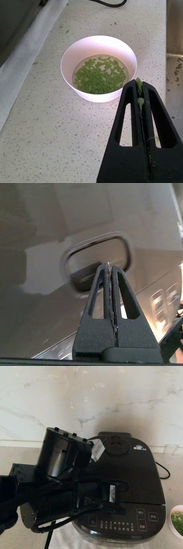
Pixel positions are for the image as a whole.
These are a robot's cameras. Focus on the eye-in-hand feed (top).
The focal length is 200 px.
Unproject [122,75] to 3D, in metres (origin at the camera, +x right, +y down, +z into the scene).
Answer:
(0.053, -0.027, 0.325)

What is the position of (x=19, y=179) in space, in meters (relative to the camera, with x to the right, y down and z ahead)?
(-0.099, 0.122, 0.286)

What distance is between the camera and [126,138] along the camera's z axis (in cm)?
29.3

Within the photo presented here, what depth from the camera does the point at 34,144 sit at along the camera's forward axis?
309 mm

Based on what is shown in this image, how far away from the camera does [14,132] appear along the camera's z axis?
32.3cm

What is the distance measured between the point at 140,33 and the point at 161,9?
0.097 m

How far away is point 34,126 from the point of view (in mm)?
323

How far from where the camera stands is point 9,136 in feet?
1.051

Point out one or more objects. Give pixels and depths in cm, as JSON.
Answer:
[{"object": "pale pink bowl", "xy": [98, 45], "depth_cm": 33.3}]

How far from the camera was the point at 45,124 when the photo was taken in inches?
12.74

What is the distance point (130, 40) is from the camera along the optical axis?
1.283 ft

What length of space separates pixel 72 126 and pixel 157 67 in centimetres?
18.5

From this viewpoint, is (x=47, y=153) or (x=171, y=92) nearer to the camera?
(x=47, y=153)

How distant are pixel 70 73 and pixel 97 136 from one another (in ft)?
0.360

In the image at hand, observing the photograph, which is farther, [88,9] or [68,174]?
[88,9]

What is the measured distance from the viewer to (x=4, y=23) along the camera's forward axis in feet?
0.962

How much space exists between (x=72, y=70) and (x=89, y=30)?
0.430 ft

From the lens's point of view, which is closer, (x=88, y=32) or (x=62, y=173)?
(x=62, y=173)
